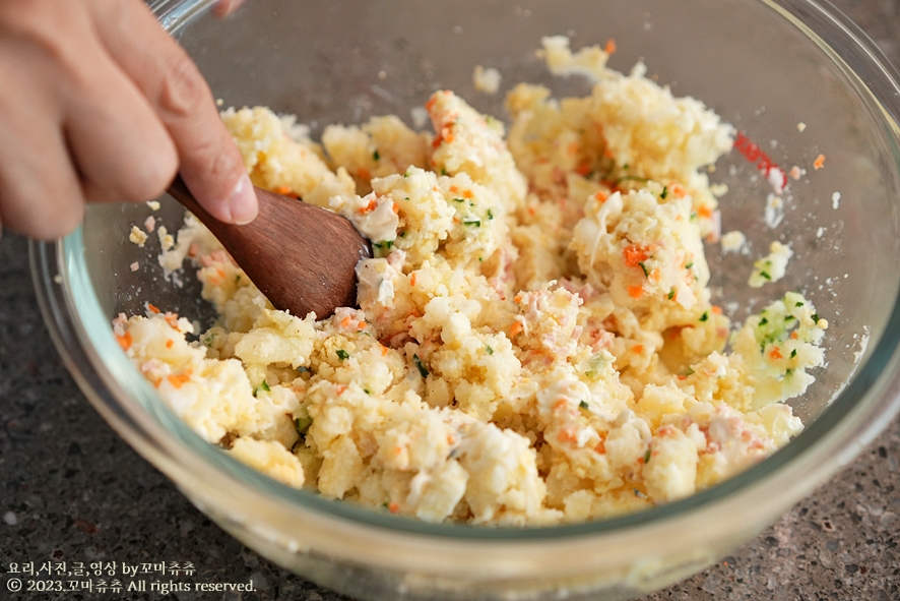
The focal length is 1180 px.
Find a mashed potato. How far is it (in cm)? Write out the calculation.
Position in the image: (495, 312)
Opposite edges: (119, 338), (799, 297)
Apparent size = √((799 - 119)² + (338 - 297)²) = 681 px
True size ≈ 20.6 cm
Depth = focal length × true size / apparent size = 1180 × 20.6 / 681 = 35.7 cm
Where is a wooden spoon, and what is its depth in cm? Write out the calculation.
Position in the image: (292, 251)
Opposite edges: (168, 190), (355, 284)
Apparent size = √((355 - 168)² + (284 - 190)²) = 209 px
True size ≈ 6.1 cm
Depth = focal length × true size / apparent size = 1180 × 6.1 / 209 = 34.4 cm
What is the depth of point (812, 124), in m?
0.39
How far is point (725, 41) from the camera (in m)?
0.40
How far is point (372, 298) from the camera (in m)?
0.35
